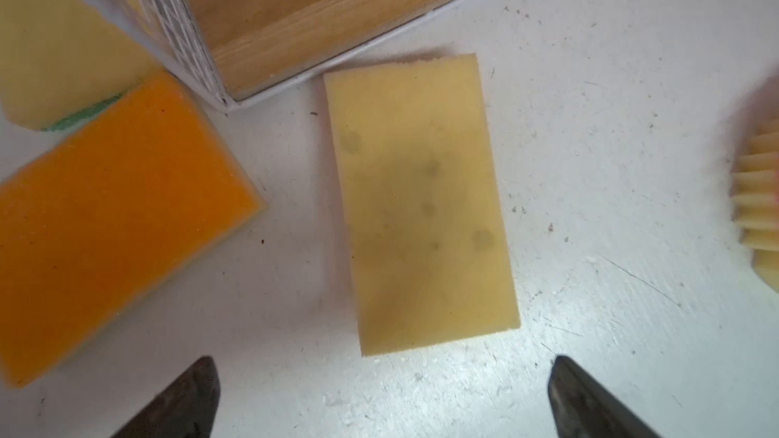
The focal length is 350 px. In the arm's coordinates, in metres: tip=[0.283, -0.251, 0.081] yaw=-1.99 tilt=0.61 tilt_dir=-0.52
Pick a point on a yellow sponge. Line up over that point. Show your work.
Yellow sponge: at (419, 208)
Spot straight below the gripper: (370, 327)
Offset right in the image ≈ 0.023 m
Offset up in the image ≈ 0.047 m
Image right, in the arm's axes = (cos(yaw), sin(yaw)) = (cos(-1.99), sin(-1.99)) = (-0.407, -0.913)
Image up, in the arm's axes = (-sin(yaw), cos(yaw)) = (0.913, -0.407)
Move = offset right × image right + offset up × image up = 0.023 × (-0.407, -0.913) + 0.047 × (0.913, -0.407) = (0.034, -0.040) m
Goal = tip + move = (0.283, -0.251) + (0.034, -0.040) = (0.317, -0.291) m
Length of the move = √(0.034² + (-0.040)²) = 0.052 m
Lined up before moving (within 0.02 m)? 0.052 ≥ 0.02, so no
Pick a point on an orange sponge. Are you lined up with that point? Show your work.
Orange sponge: at (90, 225)
Spot straight below the gripper: (370, 327)
Offset right in the image ≈ -0.116 m
Offset up in the image ≈ 0.040 m
Image right, in the arm's axes = (cos(yaw), sin(yaw)) = (cos(-1.99), sin(-1.99)) = (-0.407, -0.913)
Image up, in the arm's axes = (-sin(yaw), cos(yaw)) = (0.913, -0.407)
Move = offset right × image right + offset up × image up = -0.116 × (-0.407, -0.913) + 0.040 × (0.913, -0.407) = (0.084, 0.090) m
Goal = tip + move = (0.283, -0.251) + (0.084, 0.090) = (0.367, -0.161) m
Length of the move = √(0.084² + 0.090²) = 0.123 m
Lined up (within 0.02 m)? 0.123 ≥ 0.02, so no
